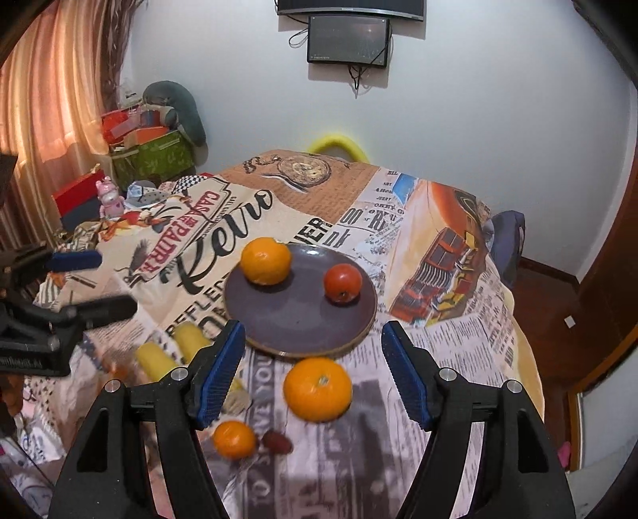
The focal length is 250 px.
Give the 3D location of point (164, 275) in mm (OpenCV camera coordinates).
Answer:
(-221, 16, 324)

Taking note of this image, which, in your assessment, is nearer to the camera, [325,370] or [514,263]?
[325,370]

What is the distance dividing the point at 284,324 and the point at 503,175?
4.715ft

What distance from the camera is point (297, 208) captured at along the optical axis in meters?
0.485

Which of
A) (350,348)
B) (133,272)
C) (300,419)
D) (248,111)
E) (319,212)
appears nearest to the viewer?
(300,419)

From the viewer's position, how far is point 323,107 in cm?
112.3

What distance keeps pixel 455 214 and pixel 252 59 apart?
1.345m

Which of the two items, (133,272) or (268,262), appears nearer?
(268,262)

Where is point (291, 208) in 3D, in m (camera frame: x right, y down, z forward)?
(-0.040, -0.110, 0.484)

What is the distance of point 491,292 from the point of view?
33.9 cm

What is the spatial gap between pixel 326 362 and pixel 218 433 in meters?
0.118

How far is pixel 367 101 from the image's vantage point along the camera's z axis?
1.040 metres

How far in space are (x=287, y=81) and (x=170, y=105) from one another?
75.2 centimetres

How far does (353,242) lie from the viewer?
41.2 cm

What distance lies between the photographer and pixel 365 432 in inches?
7.65

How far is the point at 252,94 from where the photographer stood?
3.783ft

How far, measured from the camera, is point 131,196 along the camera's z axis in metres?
0.591

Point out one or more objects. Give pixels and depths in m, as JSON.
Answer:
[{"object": "small dark red fruit", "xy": [276, 441], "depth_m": 0.172}, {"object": "loose orange", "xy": [318, 389], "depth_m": 0.192}, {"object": "smaller orange", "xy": [234, 439], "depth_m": 0.157}, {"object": "red tomato", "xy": [342, 284], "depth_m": 0.293}]
